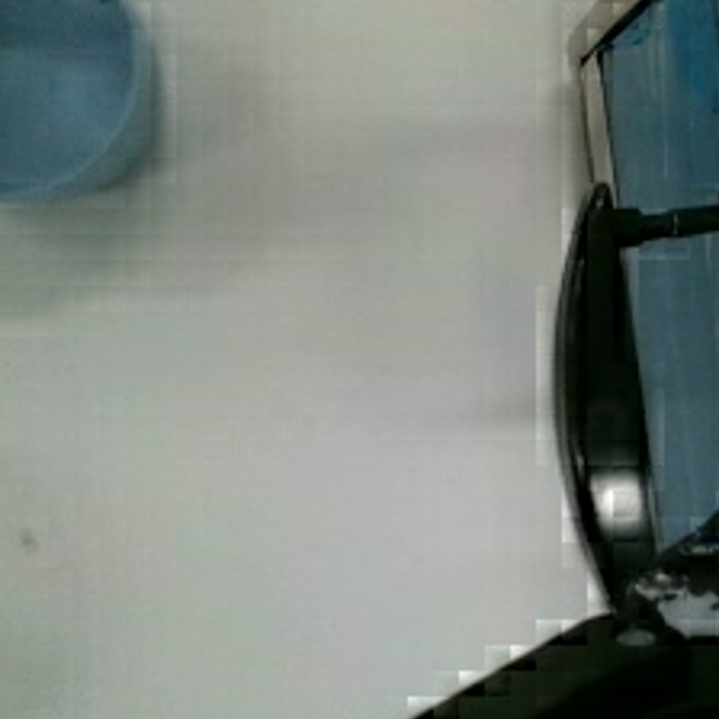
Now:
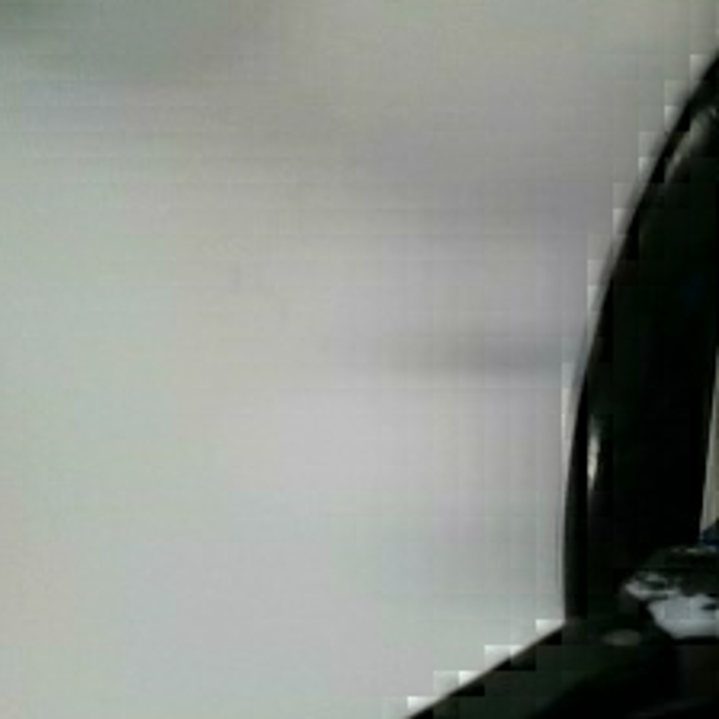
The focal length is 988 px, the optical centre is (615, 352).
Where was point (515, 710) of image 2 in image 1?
on the gripper
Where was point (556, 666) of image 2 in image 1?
on the gripper
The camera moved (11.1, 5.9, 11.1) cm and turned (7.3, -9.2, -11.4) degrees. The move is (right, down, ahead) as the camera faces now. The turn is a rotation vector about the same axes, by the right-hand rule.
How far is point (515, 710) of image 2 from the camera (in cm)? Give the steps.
Same point in image 1: it moves with the camera, so can't triangulate
Depth by eye ≈ 9.1 cm
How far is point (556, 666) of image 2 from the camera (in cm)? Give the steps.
Same point in image 1: it moves with the camera, so can't triangulate
Depth by eye ≈ 9.9 cm
